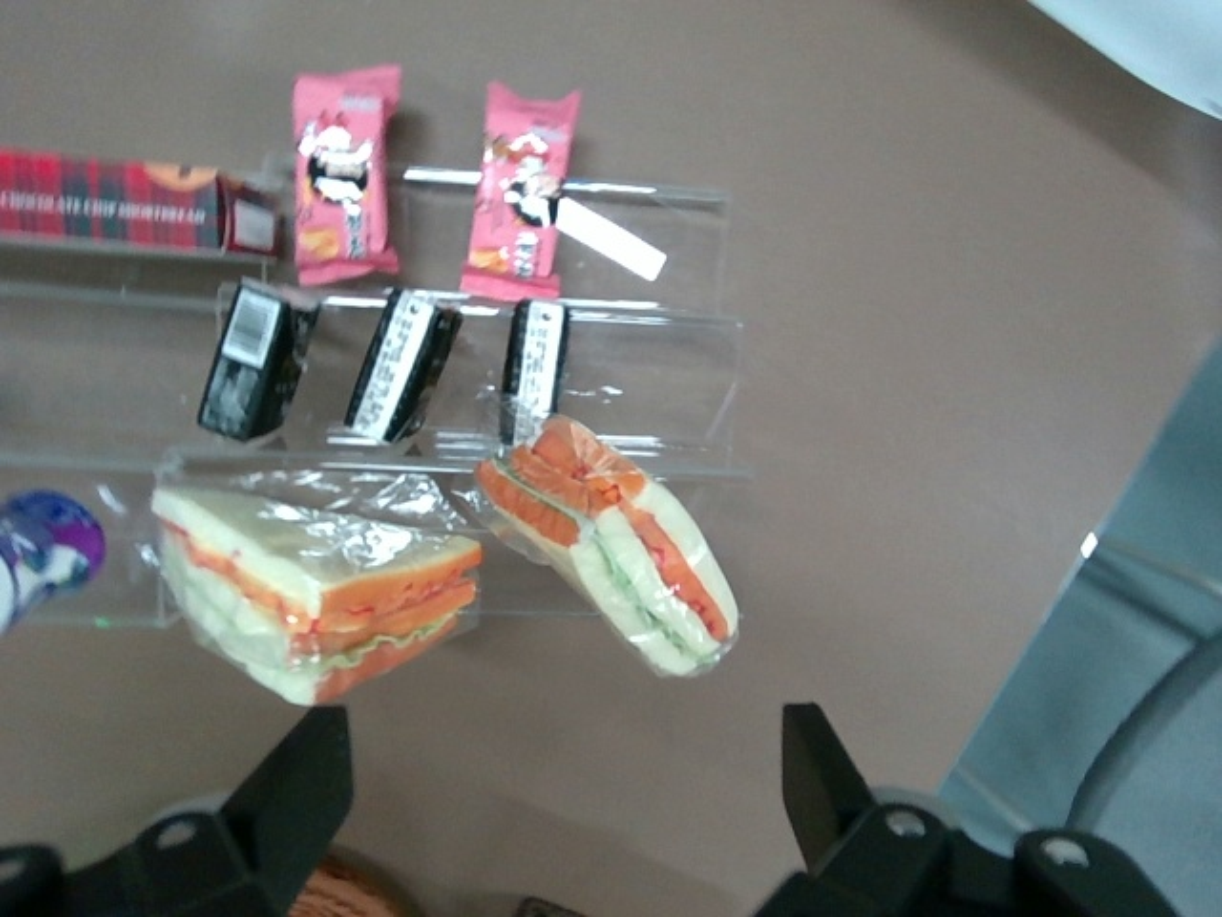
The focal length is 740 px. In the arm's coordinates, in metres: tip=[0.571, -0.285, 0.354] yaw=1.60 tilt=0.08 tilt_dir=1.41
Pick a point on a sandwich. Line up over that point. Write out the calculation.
Sandwich: at (611, 543)
Going straight down, the gripper lands at: (568, 562)
Offset right in the image ≈ 0.016 m
Offset up in the image ≈ 0.007 m
Image right, in the arm's axes = (cos(yaw), sin(yaw)) = (cos(1.60), sin(1.60)) = (-0.029, 1.000)
Image up, in the arm's axes = (-sin(yaw), cos(yaw)) = (-1.000, -0.029)
Move = offset right · image right + offset up · image up = 0.016 · (-0.029, 1.000) + 0.007 · (-1.000, -0.029) = (-0.007, 0.016) m
New position = tip + move = (0.571, -0.285) + (-0.007, 0.016) = (0.564, -0.269) m
Length of the move = √((-0.007)² + 0.016²) = 0.017 m
Already lined up (within 0.02 m)? 0.017 < 0.02, so yes
